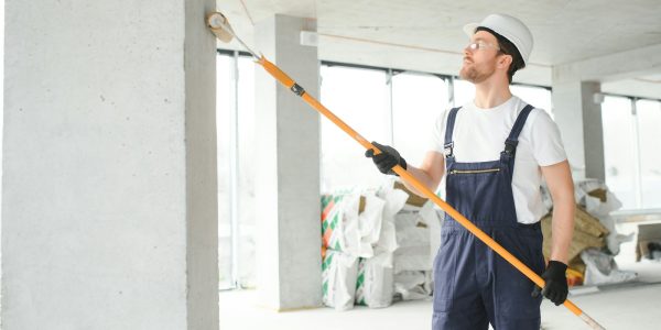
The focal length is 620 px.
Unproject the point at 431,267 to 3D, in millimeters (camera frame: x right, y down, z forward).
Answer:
(933, 953, 5707)

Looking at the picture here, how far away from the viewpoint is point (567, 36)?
6.99 m

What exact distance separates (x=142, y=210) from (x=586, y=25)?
20.4 feet

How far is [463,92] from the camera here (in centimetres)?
905

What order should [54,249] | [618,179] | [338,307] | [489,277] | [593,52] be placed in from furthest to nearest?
[618,179], [593,52], [338,307], [489,277], [54,249]

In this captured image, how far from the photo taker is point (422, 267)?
5.70 meters

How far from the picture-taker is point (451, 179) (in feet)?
6.50

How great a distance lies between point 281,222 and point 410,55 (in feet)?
10.5

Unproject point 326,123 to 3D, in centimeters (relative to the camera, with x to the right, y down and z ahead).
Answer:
(-5, -52, 784)

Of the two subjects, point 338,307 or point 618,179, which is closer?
point 338,307

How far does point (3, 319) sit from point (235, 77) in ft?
18.7

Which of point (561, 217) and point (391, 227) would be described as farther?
point (391, 227)

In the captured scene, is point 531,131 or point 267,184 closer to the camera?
point 531,131

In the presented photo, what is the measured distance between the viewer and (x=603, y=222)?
6.84 metres

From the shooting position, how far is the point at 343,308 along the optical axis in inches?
205

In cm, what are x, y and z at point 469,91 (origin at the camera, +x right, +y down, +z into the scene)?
(206, -108, 913)

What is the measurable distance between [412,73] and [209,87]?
697 cm

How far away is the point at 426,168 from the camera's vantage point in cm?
217

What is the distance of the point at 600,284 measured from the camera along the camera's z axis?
6398mm

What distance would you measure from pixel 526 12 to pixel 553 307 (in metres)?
2.75

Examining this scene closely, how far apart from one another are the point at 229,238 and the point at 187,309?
5466mm

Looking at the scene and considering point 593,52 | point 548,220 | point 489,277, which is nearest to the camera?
point 489,277

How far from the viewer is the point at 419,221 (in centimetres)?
580
